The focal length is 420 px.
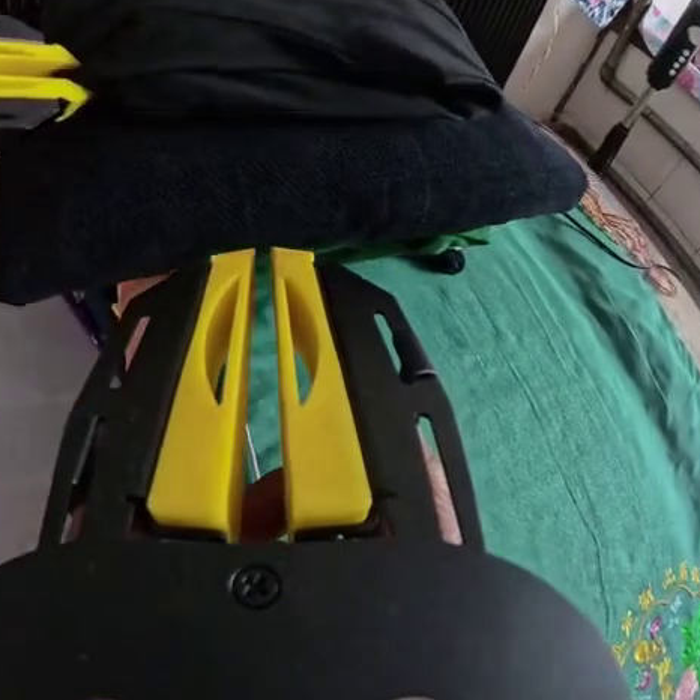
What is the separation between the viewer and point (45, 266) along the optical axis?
274 mm

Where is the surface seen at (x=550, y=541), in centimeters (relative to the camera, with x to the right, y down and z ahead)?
(25.3, 24.3, 48.4)

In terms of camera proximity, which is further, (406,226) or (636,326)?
(636,326)

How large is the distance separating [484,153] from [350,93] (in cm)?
15.8

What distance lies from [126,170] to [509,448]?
0.532 m

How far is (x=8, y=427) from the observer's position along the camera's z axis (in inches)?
27.61

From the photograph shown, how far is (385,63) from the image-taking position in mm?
340

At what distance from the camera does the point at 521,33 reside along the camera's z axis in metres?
0.927

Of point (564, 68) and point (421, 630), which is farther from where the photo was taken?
point (564, 68)

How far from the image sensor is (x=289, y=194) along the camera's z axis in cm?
32.1

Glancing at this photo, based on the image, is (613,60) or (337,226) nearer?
(337,226)

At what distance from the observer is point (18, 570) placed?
44 millimetres

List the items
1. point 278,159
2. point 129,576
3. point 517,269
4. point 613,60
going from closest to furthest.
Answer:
point 129,576
point 278,159
point 517,269
point 613,60

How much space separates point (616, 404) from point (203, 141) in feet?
2.350

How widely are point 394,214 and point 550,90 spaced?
149.0 cm

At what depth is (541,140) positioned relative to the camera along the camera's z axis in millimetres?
466

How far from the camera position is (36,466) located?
0.698 m

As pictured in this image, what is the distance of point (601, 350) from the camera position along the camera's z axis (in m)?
0.702

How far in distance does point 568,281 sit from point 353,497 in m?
0.833

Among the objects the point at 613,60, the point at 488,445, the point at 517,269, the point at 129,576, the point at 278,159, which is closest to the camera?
the point at 129,576

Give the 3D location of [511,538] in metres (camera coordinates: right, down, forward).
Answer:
(0.193, 0.223, 0.467)

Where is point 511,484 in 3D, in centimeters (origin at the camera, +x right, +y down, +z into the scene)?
(20.0, 16.8, 50.2)

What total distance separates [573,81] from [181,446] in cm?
191.6
